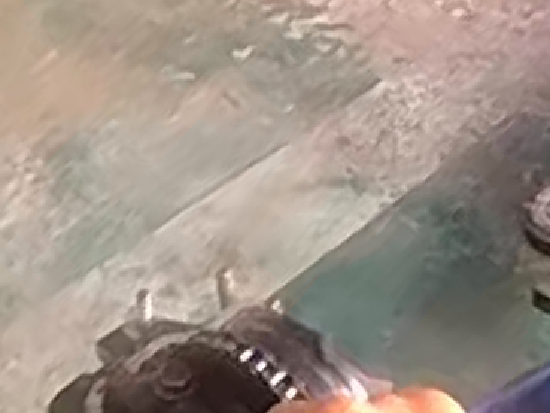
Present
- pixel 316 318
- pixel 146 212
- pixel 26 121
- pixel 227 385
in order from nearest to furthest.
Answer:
pixel 227 385, pixel 316 318, pixel 146 212, pixel 26 121

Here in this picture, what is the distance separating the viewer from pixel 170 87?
70.56 inches

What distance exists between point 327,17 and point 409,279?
0.714 metres

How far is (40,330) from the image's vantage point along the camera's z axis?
1321 mm

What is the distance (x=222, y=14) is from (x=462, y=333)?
2.833 feet

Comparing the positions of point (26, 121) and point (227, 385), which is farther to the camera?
point (26, 121)

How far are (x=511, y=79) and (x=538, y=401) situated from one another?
735mm

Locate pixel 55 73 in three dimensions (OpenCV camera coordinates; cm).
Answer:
(-32.1, -19.7, 176.8)

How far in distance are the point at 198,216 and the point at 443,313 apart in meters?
0.321

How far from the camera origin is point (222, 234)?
1.342 m

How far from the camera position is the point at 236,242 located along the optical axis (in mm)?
1327

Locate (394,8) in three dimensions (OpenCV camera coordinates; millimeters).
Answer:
(196, -328, 1913)

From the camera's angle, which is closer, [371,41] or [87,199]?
[87,199]

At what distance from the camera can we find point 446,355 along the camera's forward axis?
1.231m

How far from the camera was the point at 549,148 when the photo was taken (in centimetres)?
157.3

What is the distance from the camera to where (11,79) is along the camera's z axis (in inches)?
68.60

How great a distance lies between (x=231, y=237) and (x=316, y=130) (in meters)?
0.395

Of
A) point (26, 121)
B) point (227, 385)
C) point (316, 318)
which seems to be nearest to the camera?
point (227, 385)

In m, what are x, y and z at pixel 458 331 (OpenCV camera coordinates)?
(0.197, 0.135, 1.255)

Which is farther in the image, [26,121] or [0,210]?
[26,121]

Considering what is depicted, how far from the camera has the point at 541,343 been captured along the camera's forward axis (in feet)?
4.127

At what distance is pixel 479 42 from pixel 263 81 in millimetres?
350

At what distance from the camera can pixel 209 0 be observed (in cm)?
196.3
